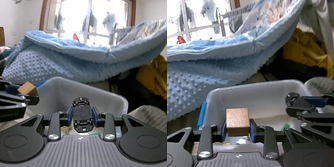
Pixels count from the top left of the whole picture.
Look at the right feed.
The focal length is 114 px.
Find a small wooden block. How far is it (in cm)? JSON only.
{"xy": [237, 121], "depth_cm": 13.3}
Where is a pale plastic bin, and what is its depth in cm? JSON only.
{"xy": [257, 94], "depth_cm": 33.1}
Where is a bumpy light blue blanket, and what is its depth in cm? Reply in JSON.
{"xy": [177, 81], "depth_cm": 31.2}
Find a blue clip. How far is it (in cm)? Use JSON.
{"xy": [201, 116], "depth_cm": 24.6}
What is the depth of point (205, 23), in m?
2.240
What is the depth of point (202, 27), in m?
2.159
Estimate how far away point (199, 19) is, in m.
2.111
